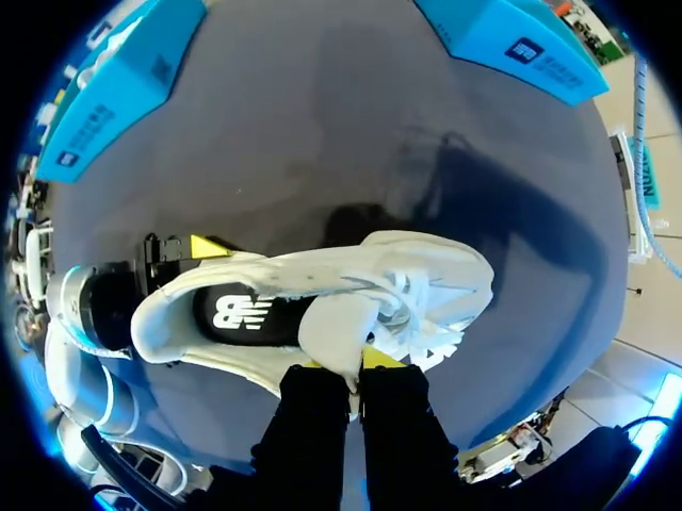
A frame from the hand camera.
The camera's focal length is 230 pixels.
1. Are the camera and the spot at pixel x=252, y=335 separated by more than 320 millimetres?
nope
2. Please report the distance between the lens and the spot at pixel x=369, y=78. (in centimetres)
19.3 centimetres, roughly.
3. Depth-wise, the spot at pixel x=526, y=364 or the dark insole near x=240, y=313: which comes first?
Pretty sure it's the dark insole near x=240, y=313.
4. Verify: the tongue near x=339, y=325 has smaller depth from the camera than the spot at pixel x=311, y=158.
yep
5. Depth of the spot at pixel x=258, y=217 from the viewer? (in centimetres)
About 20.0 centimetres from the camera.
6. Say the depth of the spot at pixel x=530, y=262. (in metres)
The spot at pixel x=530, y=262 sits about 0.232 metres away.
